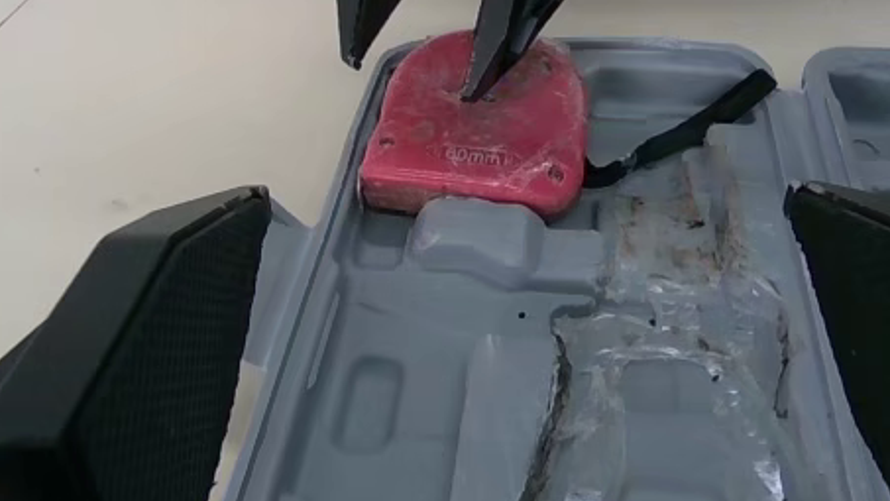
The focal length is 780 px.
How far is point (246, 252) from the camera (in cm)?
9.3
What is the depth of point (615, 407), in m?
0.170
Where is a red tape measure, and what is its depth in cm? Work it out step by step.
Position in the image: (474, 136)
Edge pixels: (379, 121), (585, 126)
Apparent span = sqrt((585 - 379)^2 + (126 - 121)^2) = 206 px
Physical span: about 5.7 cm
Distance = focal length * physical span / apparent span = 780 * 5.7 / 206 = 21.6 cm
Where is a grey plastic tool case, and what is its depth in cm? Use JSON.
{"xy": [670, 325], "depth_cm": 18.3}
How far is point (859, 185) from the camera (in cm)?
19.3
